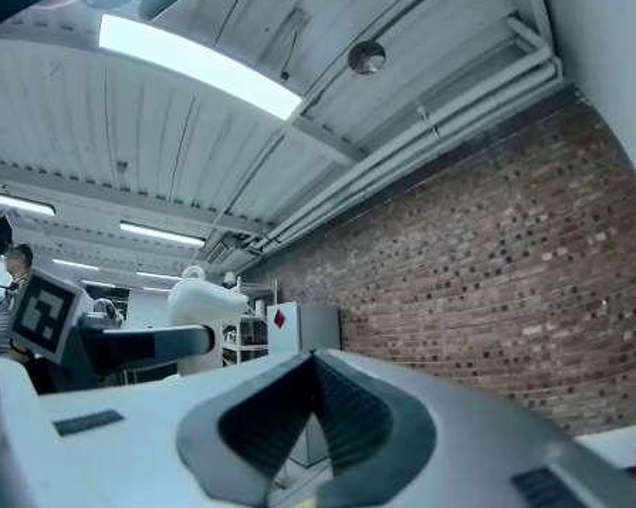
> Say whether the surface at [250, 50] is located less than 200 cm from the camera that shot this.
yes
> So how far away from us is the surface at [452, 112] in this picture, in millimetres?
About 1082 mm from the camera.
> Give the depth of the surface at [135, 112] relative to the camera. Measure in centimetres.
Somewhere near 117.1 cm.
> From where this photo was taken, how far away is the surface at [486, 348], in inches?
Its depth is about 43.4 in.
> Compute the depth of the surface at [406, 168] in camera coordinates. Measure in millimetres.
1634 mm from the camera.
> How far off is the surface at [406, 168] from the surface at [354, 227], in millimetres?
Close to 793 mm.
